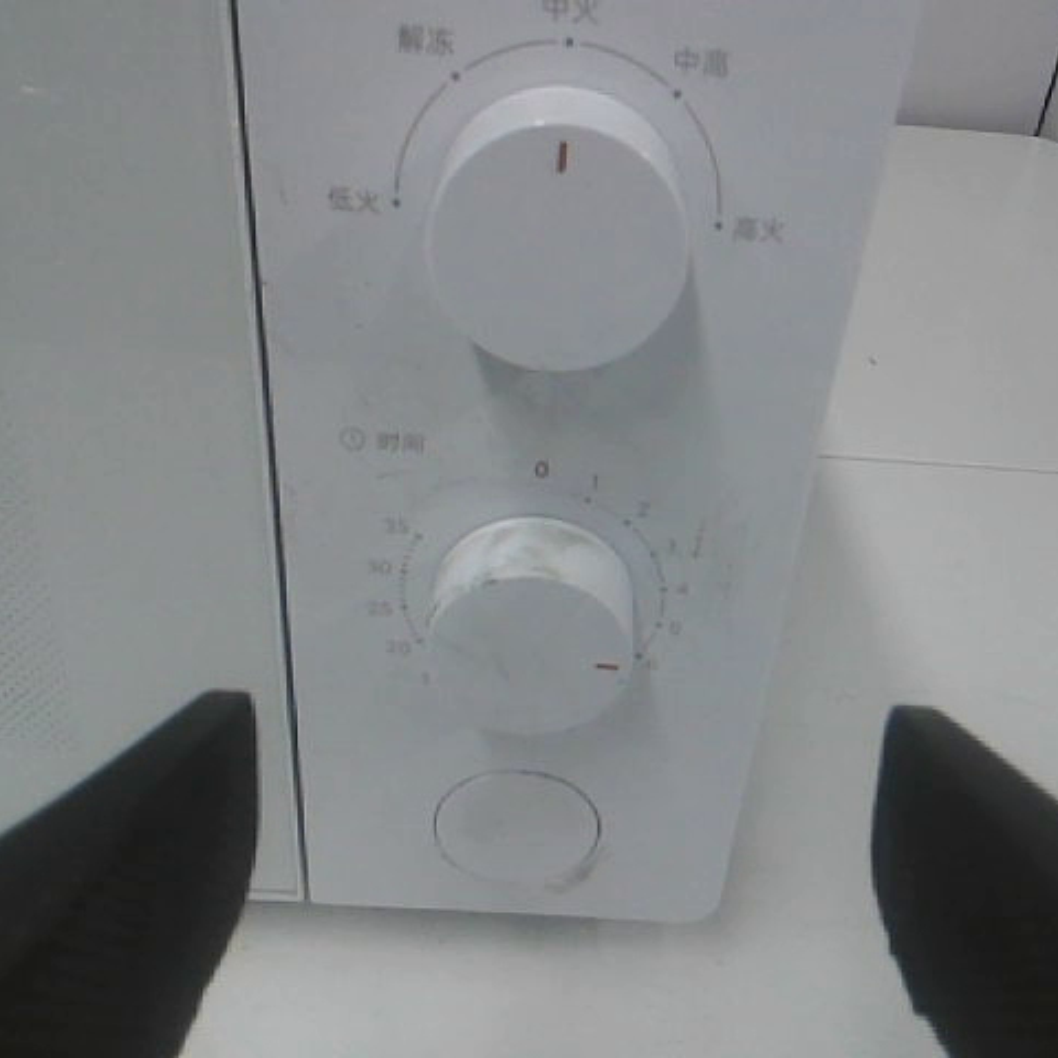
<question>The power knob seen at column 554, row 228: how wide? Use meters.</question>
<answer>The width across the power knob seen at column 554, row 228 works out to 0.035 meters.</answer>
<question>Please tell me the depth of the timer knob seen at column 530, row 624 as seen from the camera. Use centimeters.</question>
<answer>From the lens, the timer knob seen at column 530, row 624 is about 18.4 centimeters away.</answer>
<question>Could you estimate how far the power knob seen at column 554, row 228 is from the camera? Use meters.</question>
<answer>The depth of the power knob seen at column 554, row 228 is 0.149 meters.</answer>
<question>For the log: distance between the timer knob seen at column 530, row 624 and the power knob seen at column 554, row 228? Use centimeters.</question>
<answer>The real-world distance between the timer knob seen at column 530, row 624 and the power knob seen at column 554, row 228 is approximately 6.8 centimeters.</answer>
